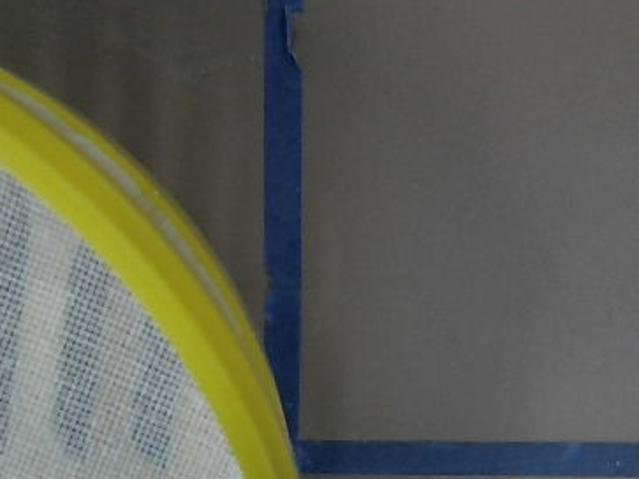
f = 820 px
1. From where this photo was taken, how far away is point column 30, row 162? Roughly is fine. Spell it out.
Twelve centimetres
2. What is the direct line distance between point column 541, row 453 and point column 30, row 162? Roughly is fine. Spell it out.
Seventeen centimetres
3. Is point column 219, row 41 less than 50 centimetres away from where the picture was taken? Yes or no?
Yes
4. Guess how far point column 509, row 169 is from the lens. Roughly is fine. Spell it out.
Twenty-two centimetres
